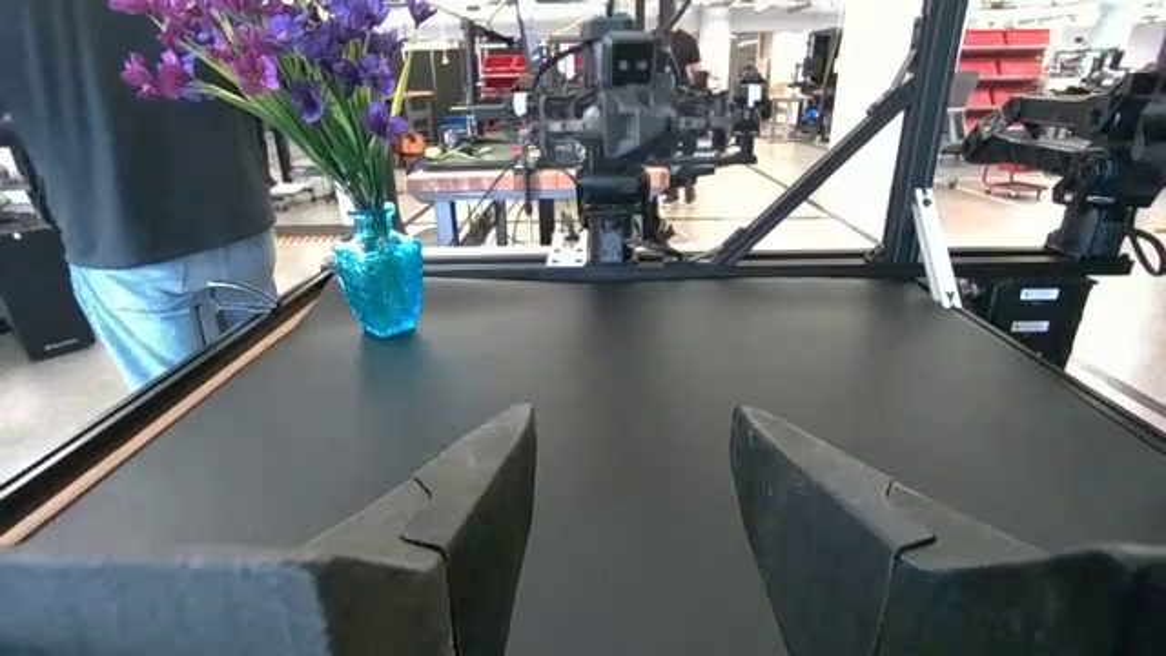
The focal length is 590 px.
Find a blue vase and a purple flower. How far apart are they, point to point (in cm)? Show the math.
Blue vase: pixel (378, 254), depth ≈ 57.9 cm
Purple flower: pixel (257, 73), depth ≈ 43.2 cm
Difference across the image ≈ 12.0 cm
Depth difference = 57.9 − 43.2 = 14.7 cm
Straight-line distance = √(difference across the image² + depth difference²) = √(12.0² + 14.7²) = 19.0 cm
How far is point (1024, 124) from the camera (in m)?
0.829
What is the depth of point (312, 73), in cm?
45.0
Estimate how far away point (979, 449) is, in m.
0.414
